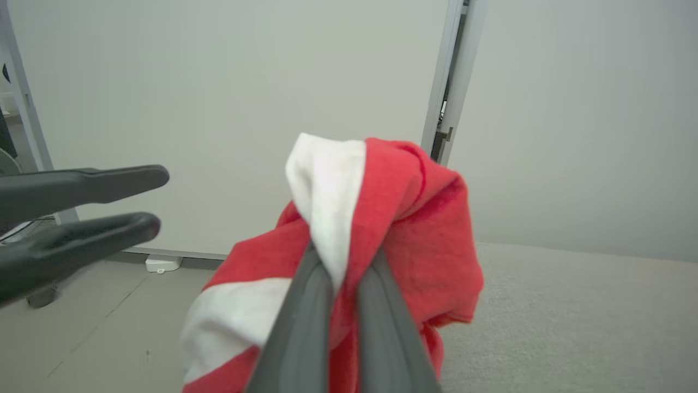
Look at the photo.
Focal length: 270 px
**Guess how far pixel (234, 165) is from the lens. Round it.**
68 cm

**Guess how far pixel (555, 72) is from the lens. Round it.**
57 cm

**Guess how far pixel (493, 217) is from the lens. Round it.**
74 cm

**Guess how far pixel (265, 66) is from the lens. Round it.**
58 cm

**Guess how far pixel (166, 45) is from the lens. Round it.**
56 cm

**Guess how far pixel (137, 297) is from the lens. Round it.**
72 cm

